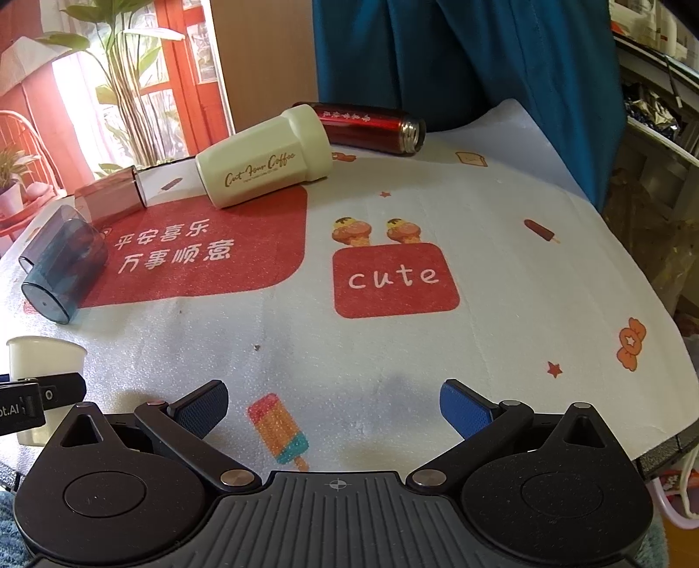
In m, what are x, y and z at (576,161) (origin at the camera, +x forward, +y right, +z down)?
(0.293, 0.296, -0.177)

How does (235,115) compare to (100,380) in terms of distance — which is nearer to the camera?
(100,380)

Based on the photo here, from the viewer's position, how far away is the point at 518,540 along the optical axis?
3.5cm

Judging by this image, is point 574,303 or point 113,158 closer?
point 574,303

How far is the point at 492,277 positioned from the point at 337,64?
1.203ft

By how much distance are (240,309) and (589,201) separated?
1.374ft

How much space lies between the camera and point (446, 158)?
381 mm

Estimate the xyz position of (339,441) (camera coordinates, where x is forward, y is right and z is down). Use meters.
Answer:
(0.167, 0.001, 0.074)

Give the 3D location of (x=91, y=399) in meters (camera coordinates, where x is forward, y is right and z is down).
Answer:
(0.187, -0.186, 0.071)

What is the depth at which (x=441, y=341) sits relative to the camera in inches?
8.07

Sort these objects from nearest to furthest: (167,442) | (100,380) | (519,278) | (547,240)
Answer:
1. (167,442)
2. (100,380)
3. (519,278)
4. (547,240)

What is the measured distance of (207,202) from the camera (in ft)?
1.14

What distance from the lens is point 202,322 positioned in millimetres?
229

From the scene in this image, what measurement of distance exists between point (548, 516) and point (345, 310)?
0.636ft

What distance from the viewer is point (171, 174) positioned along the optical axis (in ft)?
1.39

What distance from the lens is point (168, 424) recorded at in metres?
0.08

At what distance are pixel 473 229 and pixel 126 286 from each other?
0.33 m

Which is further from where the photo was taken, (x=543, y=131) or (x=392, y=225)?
(x=543, y=131)

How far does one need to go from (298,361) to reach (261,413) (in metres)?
0.04

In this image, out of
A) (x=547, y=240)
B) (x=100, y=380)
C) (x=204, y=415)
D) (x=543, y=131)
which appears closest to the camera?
(x=204, y=415)

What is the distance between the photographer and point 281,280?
9.92 inches

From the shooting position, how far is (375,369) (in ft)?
0.64

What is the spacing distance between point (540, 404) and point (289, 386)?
6.18 inches
